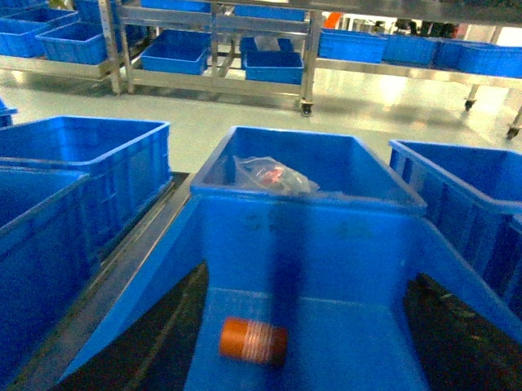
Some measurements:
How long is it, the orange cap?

about 8.1 centimetres

